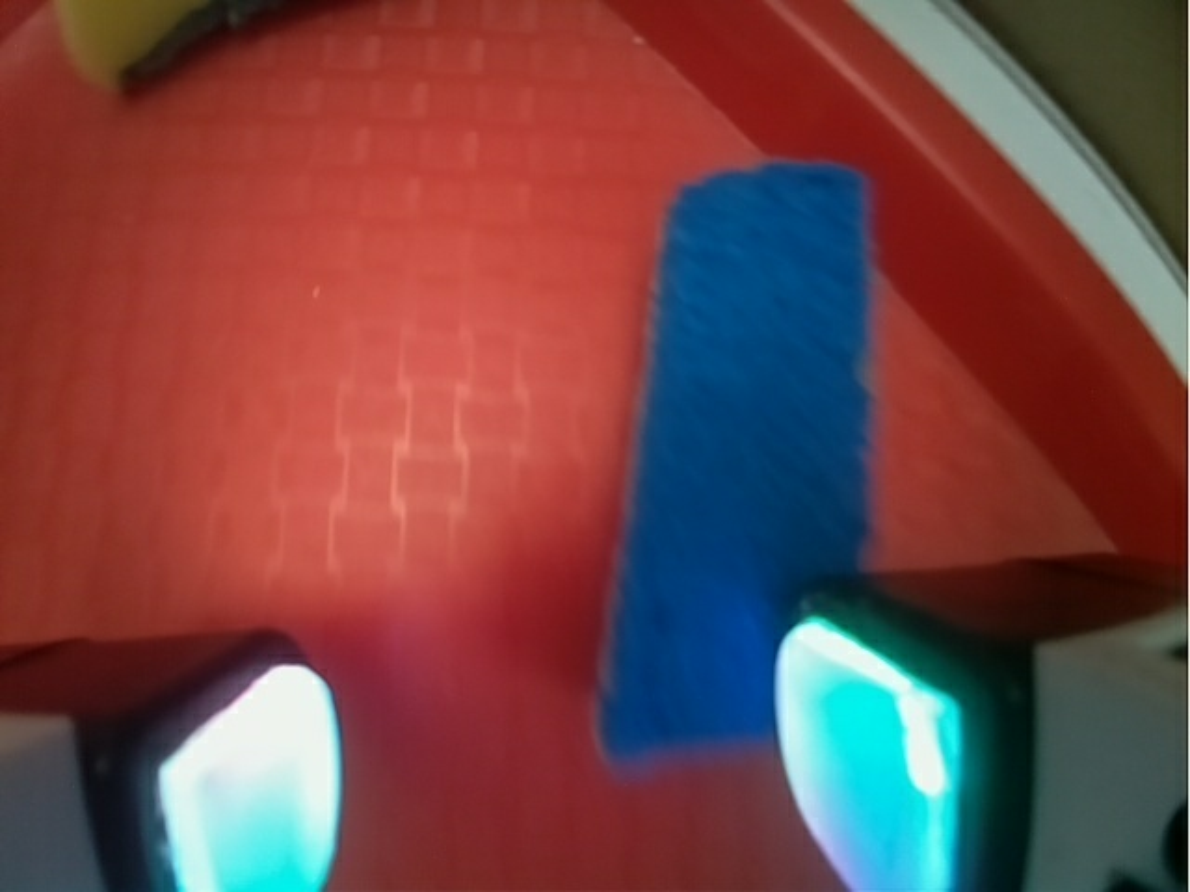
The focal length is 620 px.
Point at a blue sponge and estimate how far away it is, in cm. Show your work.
Location: (753, 446)
Opposite edges: (714, 746), (796, 164)
Apparent span = sqrt((796 - 714)^2 + (746 - 164)^2) = 588 px
Physical span ≈ 10.2 cm
Distance from the camera = focal length * physical span / apparent span = 620 * 10.2 / 588 = 10.8 cm
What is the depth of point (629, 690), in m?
0.10
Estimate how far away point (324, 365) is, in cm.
11.0
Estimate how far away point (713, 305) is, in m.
0.11
